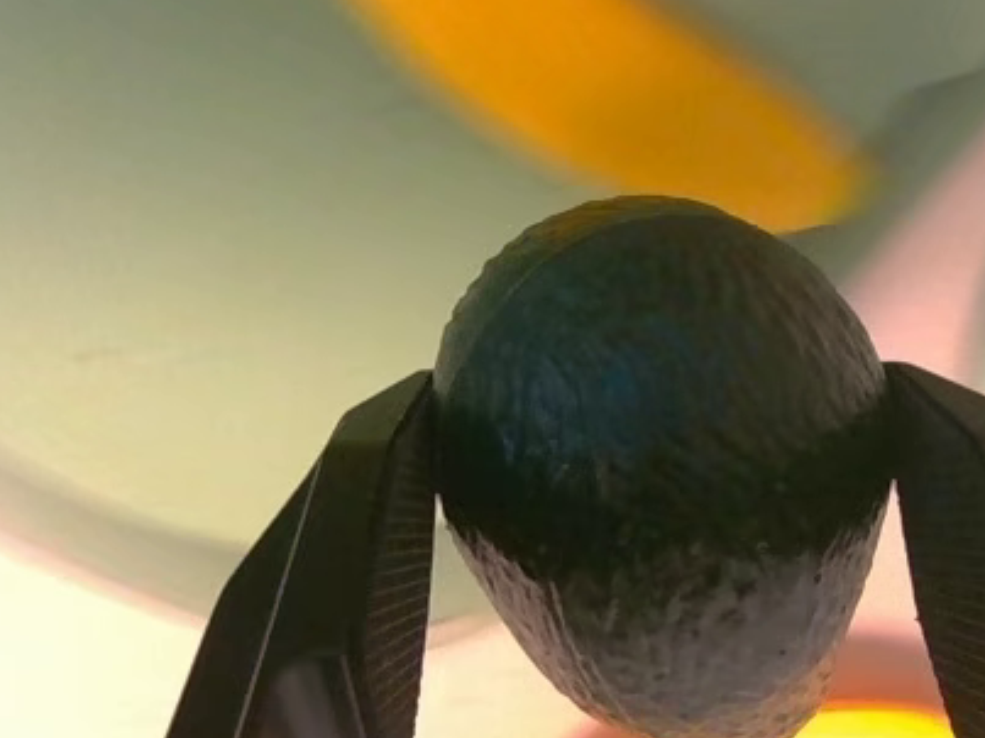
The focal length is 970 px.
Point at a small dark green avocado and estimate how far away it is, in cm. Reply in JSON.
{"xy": [663, 465], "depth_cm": 9.9}
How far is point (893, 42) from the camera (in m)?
0.215
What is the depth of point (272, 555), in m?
0.088
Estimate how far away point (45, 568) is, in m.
0.213
